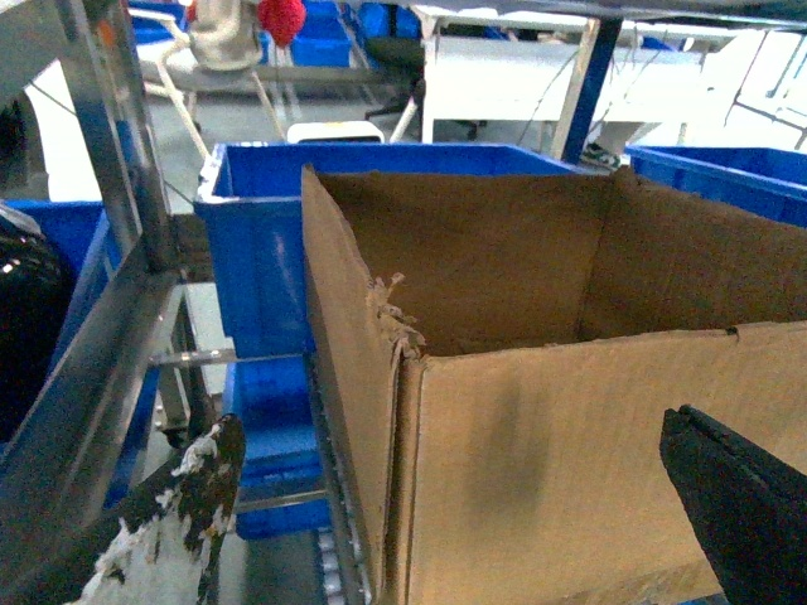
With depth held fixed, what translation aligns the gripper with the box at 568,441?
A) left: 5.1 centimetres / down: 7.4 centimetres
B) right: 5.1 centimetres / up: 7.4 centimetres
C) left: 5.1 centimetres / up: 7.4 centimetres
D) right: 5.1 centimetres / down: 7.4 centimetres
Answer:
D
